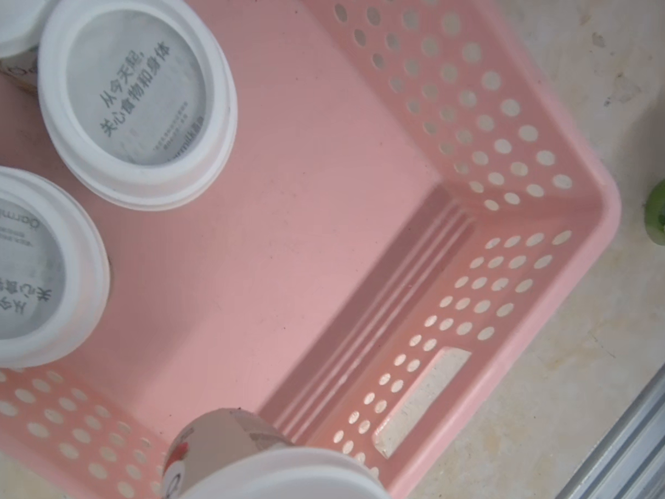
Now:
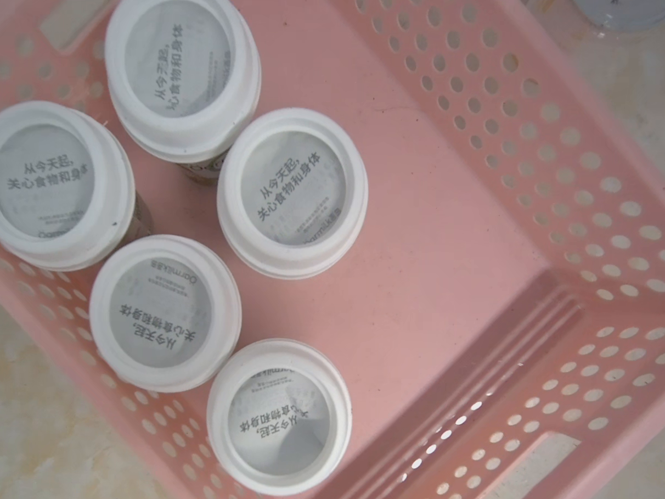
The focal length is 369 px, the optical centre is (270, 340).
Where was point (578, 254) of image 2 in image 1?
[466, 164]
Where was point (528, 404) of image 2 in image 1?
[427, 323]
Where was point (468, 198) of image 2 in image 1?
[360, 109]
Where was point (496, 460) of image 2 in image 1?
[400, 381]
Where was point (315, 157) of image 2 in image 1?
[164, 48]
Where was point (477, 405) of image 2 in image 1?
[382, 330]
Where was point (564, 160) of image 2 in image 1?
[448, 54]
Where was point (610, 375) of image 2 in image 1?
[497, 285]
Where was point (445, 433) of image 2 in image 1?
[355, 362]
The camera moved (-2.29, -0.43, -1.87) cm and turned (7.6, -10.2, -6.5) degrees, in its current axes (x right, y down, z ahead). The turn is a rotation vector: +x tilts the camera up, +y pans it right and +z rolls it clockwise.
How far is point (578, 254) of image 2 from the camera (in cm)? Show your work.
Match in image 1: (466, 164)
Lens distortion: small, but non-square pixels can throw off triangulation
Estimated depth ~ 21.1 cm
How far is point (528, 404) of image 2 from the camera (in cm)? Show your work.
Match in image 1: (427, 323)
Lens distortion: small
Without the rotation = (427, 323) rotated by (-7.6, 10.2, 6.5) degrees = (511, 397)
Parallax in x = 511 - 528 = -17 px
Pixels from centre = 511 - 270 = 241 px
Depth = (focal length * move right - pixels from centre * move ahead) / parallax = (369 * (-2.29) - 241 * (-1.87)) / (-17) = (-845.01 - (-450.67)) / (-17) = -394.34 / (-17) = 23.2 cm
